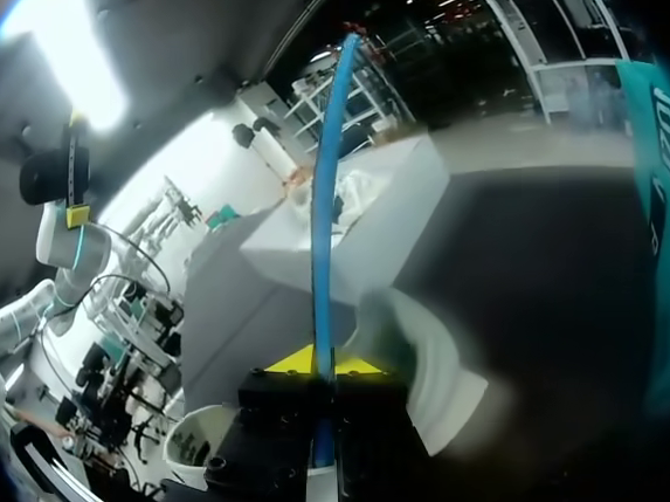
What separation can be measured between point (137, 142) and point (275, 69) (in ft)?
10.311

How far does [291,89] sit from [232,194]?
251.8 centimetres

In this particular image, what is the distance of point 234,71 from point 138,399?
5440 mm

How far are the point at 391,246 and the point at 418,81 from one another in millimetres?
4799

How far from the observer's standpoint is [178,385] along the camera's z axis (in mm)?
1402

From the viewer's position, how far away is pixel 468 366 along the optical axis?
17.1 cm

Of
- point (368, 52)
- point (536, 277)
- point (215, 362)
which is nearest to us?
point (536, 277)

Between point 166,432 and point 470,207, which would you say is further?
point 166,432

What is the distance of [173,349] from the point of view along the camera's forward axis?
1.826 meters

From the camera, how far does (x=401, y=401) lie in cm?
6.9

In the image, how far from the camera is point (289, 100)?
14.633ft

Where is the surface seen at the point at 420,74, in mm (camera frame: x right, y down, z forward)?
(1582, -3227, 3473)

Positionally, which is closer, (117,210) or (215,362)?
(215,362)

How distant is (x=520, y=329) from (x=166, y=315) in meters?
3.780

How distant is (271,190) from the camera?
4571 mm

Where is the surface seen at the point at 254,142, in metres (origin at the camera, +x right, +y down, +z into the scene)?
(-1.539, -2.109, 4.272)

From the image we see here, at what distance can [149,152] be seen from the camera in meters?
3.343

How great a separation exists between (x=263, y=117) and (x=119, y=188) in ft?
10.271

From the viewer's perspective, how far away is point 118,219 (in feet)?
10.330

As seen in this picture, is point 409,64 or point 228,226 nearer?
point 228,226

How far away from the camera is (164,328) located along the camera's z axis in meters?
2.882

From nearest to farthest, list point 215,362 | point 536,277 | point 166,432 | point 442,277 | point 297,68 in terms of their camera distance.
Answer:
point 536,277, point 442,277, point 215,362, point 166,432, point 297,68

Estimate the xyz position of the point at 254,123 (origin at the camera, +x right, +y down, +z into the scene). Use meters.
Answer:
(-1.551, -2.499, 4.190)
